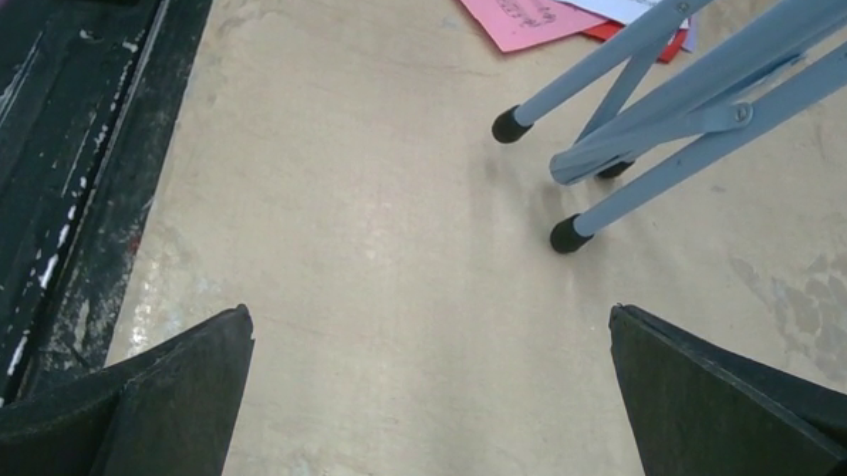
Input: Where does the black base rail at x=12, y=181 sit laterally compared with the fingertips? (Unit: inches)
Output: 9.6 in to the left.
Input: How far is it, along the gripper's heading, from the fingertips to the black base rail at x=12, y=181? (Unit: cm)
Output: 17.8 cm more.
